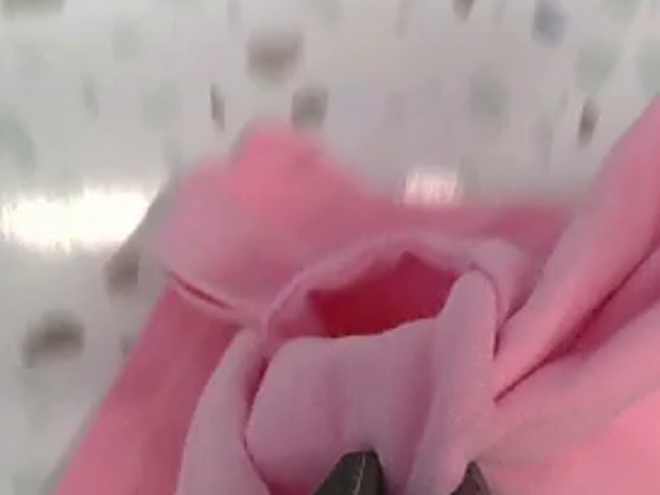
Q1. Work out how far the surface at 315,66 is from the camera's viewpoint. Answer in inches.
A1. 12.5

Q2. Estimate how far the surface at 61,418 lies from the surface at 470,124 in the physical scene. Answer in inches.
A2. 6.6

Q3. How far away does the surface at 276,30 sit from the point where this was shot (inches)?
A3. 12.3

Q4. distance camera the surface at 15,360
Answer in inches.
A4. 11.4

Q5. How far do you reckon the surface at 276,30 is from the surface at 15,360 (inches)?
A5. 5.1

Q6. Depth estimate for the surface at 129,109, please. Answer in inches.
A6. 11.7

Q7. What depth would a depth sensor at the camera report for the surface at 494,158 (inches)?
A7. 13.3

Q8. Is the surface at 470,124 more distant from the camera than 9.9 inches? Return a boolean.
A8. True

